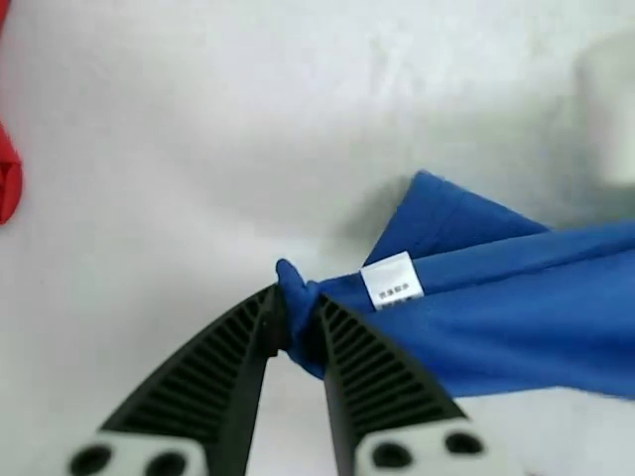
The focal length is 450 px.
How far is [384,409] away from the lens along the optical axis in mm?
85

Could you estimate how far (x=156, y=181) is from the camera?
0.206 metres

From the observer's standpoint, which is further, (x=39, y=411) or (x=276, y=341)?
(x=39, y=411)

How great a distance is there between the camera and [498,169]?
18.9cm

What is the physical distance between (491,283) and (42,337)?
22.1 cm

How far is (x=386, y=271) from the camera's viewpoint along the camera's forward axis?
148 millimetres

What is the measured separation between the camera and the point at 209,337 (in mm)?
107

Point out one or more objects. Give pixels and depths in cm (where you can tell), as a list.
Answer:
- blue shirt (516, 328)
- white sewn-in tag (392, 281): 14.8 cm

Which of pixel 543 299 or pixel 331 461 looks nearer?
pixel 543 299

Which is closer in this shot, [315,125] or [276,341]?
[276,341]

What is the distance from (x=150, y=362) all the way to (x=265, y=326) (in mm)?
139

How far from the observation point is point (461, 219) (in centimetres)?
16.9

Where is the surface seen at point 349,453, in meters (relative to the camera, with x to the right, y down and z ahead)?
(0.006, 0.037, 0.077)

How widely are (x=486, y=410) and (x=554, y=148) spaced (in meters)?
0.125

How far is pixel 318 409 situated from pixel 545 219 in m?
0.139

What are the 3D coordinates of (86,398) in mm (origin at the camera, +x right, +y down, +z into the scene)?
(-123, 85, 240)

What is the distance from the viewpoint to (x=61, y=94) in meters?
0.200

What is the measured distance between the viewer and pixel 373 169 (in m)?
0.194
